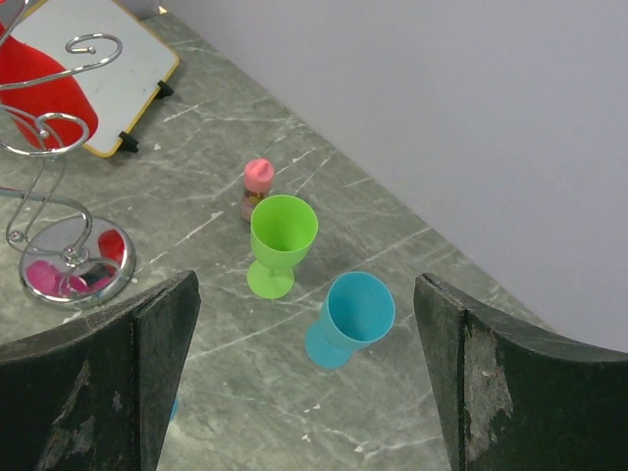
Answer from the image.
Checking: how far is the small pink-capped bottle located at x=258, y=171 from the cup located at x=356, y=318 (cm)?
24.6 cm or so.
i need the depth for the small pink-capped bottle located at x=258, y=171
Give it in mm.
That's 550 mm.
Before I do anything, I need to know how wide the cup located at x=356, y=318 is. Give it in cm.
Something like 7.9 cm.
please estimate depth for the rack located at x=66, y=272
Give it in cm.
Somewhere near 52.6 cm.
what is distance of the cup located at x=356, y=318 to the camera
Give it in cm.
Depth: 51.3 cm.
